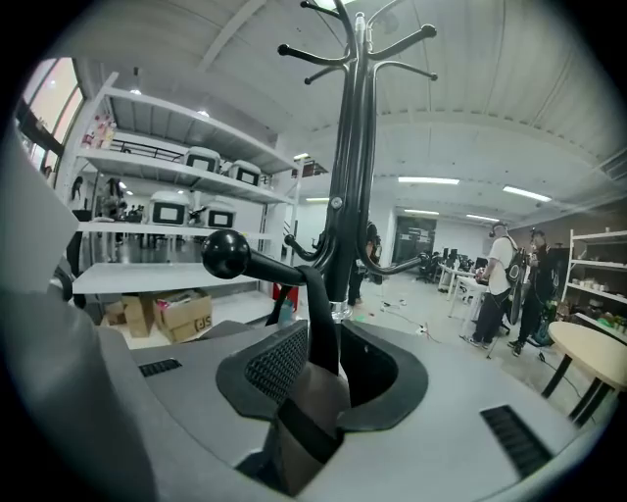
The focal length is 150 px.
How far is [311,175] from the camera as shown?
492.8cm

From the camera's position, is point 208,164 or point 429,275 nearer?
point 208,164

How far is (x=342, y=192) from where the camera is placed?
168 millimetres

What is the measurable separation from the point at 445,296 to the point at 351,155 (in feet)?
14.686

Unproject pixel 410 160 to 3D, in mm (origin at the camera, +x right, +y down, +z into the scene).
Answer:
(1813, -1807, 2431)

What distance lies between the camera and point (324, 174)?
4642mm

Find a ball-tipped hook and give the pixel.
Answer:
[227, 253]

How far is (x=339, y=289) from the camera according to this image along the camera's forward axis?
6.85 inches

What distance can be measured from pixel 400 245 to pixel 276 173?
14.477 feet

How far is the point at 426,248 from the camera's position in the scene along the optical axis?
4.185 m

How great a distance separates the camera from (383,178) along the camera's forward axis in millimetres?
3468

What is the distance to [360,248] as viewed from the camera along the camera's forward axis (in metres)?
0.180

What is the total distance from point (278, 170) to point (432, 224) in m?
4.690

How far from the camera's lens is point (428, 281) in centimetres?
437.6

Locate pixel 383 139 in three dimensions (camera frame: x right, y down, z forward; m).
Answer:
(1.073, -1.881, 2.064)

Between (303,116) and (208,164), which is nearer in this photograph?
(208,164)

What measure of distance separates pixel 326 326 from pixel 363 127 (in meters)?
0.229
